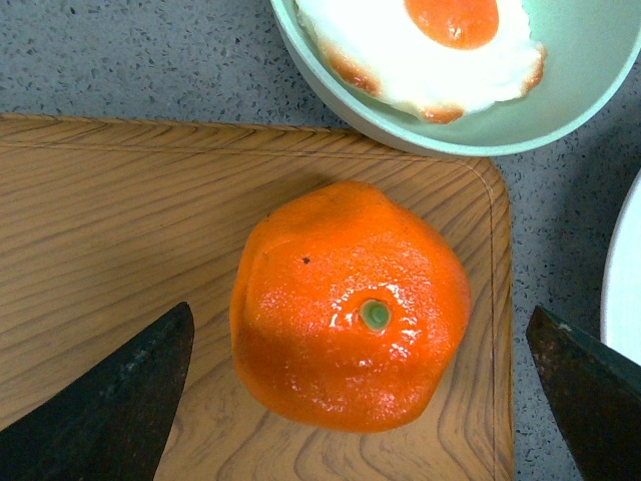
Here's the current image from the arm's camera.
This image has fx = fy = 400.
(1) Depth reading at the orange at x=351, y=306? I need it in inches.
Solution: 3.8 inches
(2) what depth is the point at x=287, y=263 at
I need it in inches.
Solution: 3.9 inches
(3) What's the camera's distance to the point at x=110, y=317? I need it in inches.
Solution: 5.5 inches
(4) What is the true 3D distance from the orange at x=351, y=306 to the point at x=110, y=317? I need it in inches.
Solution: 3.6 inches
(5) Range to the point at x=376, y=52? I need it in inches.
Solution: 5.7 inches
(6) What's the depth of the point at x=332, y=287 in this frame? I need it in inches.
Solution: 3.8 inches
